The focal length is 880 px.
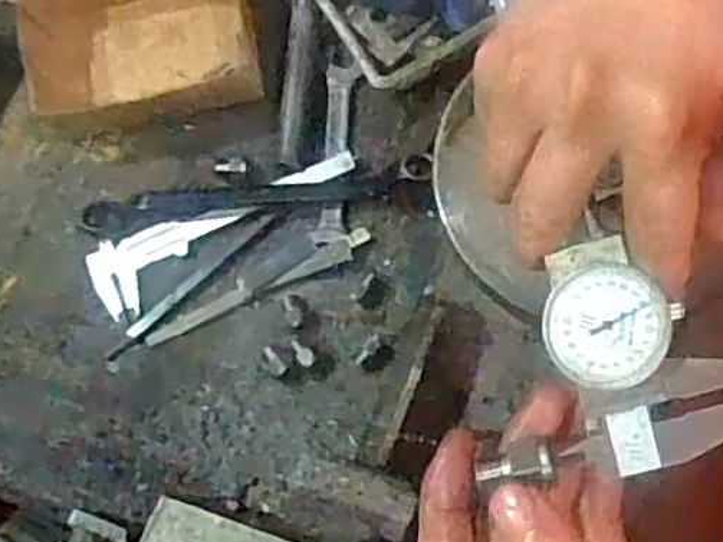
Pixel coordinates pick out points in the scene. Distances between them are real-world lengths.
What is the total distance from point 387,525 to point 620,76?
0.291m

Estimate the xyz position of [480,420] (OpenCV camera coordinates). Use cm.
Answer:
(6.8, 8.4, 49.3)

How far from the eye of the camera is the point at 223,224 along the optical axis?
0.659 meters

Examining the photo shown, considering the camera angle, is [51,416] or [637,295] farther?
[51,416]

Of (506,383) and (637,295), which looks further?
(506,383)

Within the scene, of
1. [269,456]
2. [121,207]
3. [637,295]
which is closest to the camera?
[637,295]

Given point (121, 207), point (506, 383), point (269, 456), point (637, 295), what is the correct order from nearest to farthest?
point (637, 295) → point (506, 383) → point (269, 456) → point (121, 207)

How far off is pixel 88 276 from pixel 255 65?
7.66 inches

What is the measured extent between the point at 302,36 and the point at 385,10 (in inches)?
2.69

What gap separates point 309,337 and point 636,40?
0.433 m

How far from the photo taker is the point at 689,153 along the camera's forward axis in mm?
219

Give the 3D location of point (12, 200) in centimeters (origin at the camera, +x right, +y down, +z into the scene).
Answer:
(-25.9, -5.4, 71.0)

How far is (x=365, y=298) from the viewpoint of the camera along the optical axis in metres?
0.628

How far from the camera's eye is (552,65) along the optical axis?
232 mm

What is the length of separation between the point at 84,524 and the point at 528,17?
1.041 feet

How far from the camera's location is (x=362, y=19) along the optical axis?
2.210 ft

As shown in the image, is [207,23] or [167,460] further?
[207,23]

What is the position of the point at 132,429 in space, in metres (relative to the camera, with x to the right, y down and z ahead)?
(-0.153, 0.107, 0.636)

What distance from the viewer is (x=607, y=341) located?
25.4 centimetres

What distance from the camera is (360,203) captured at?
643 mm

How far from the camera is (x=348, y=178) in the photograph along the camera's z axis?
0.648 meters

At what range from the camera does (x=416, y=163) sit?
2.055 ft

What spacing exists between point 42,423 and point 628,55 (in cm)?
53.6
